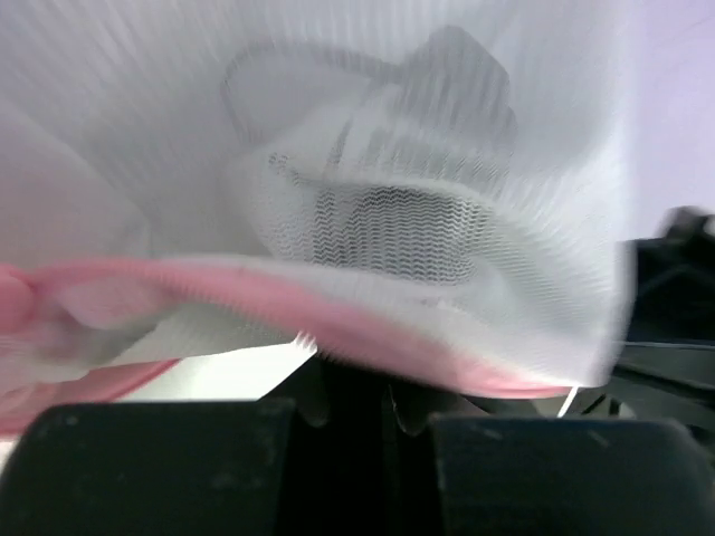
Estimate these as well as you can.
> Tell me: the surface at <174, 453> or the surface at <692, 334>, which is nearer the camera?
the surface at <174, 453>
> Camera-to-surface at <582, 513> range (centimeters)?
2.9 cm
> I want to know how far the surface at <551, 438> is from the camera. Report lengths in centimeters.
3.2 cm
